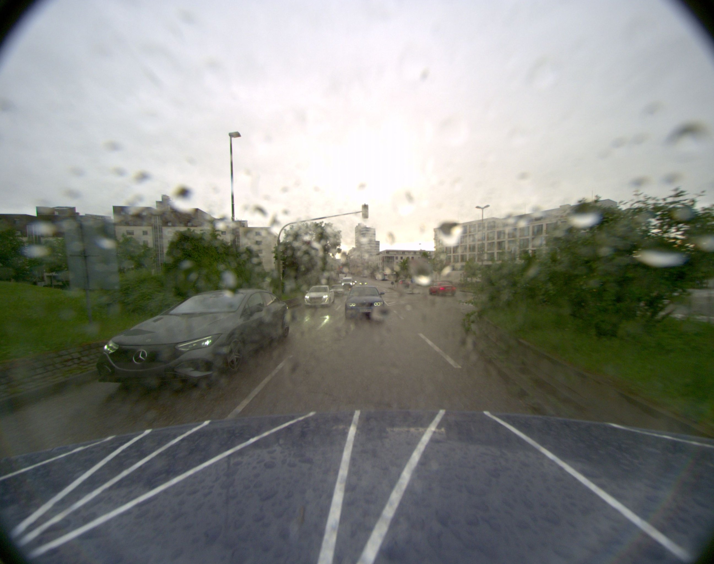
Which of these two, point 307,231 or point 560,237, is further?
point 307,231

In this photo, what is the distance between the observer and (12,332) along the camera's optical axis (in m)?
6.07

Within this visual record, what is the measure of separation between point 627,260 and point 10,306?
1580 cm

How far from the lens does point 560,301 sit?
427 centimetres

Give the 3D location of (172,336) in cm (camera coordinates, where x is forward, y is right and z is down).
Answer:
(403, -299, 83)

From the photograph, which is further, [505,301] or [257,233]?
[257,233]

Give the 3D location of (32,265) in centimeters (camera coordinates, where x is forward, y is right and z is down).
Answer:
(4933, -6406, -385)

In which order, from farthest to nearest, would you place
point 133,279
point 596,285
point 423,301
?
point 423,301, point 133,279, point 596,285

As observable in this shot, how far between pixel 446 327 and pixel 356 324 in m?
3.43

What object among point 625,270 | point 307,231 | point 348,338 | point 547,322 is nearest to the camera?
point 625,270

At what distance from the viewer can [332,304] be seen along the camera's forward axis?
19.5 metres

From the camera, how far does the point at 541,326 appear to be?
5.23m

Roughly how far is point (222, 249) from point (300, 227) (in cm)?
2102

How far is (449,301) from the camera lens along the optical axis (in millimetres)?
18970

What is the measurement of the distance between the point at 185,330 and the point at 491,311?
7.81 meters

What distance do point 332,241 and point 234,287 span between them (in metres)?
21.8

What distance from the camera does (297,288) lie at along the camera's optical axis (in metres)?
27.9

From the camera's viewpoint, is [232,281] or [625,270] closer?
[625,270]

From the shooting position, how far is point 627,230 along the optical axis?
3493 mm

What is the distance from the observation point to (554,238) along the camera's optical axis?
14.1ft

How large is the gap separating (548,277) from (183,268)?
11.4m

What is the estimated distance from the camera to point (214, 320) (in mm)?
4908

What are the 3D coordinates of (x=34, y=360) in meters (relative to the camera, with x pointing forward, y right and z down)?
(4.38, -5.66, 1.32)
